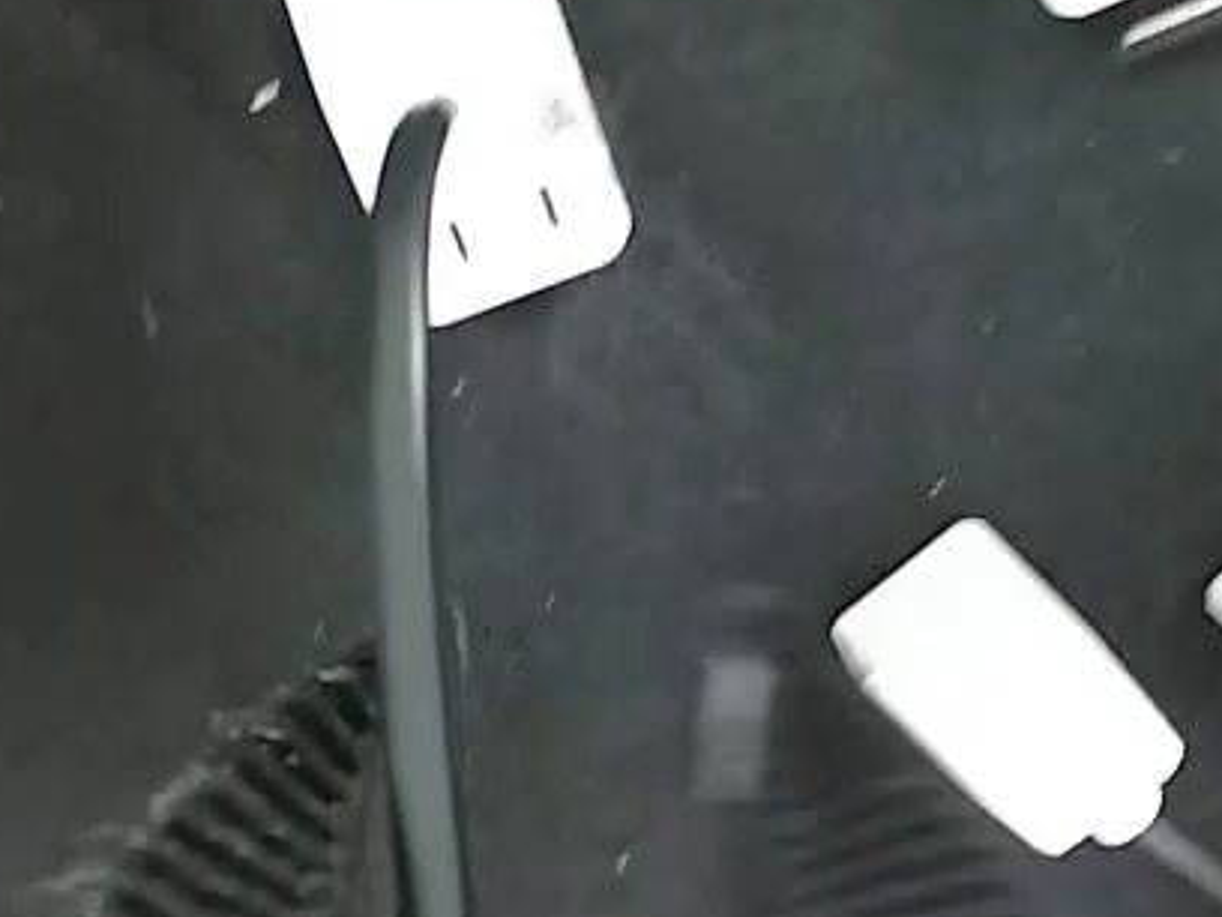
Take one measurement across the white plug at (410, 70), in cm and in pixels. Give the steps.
Real span: about 3.1 cm
Edge pixels: (323, 104), (561, 14)
Apparent span = sqrt((561 - 323)^2 + (104 - 14)^2) = 254 px
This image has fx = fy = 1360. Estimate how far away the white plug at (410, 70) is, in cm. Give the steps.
Distance = focal length * real span / apparent span = 1360 * 3.1 / 254 = 16.6 cm
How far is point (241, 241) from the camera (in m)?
0.188
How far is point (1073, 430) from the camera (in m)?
0.197
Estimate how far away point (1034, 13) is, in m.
0.173
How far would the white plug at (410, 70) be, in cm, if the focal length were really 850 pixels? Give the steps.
Distance = focal length * real span / apparent span = 850 * 3.1 / 254 = 10.4 cm
